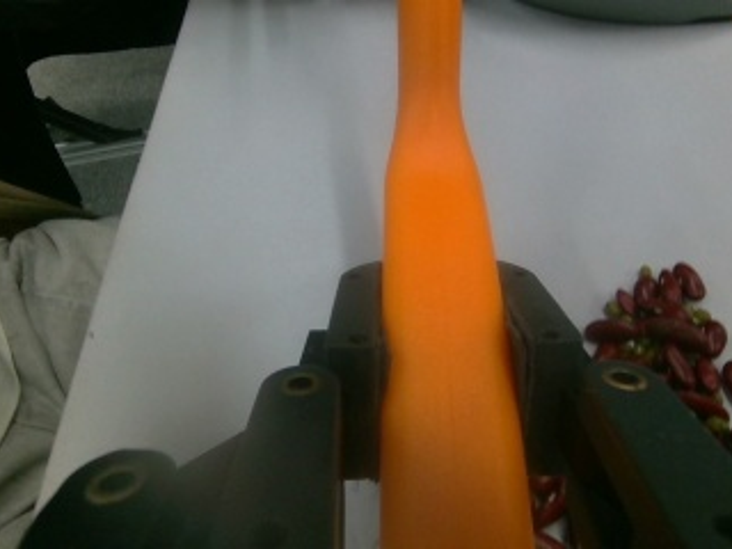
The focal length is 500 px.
Guess how far the surface at column 14, row 449 is from the lens. Report lengths in mm.
304 millimeters
I want to know how far the surface at column 319, row 97 is from the surface at column 522, row 188. Report lengths in mm.
120 millimeters
closest to cam between the surface at column 408, row 202 and the surface at column 522, row 188?
the surface at column 408, row 202
What's the distance between the surface at column 408, row 202 and the surface at column 483, row 28? Report lengths in mm.
232 millimeters
Which one's nearer, the surface at column 319, row 97 or the surface at column 444, row 408?
the surface at column 444, row 408
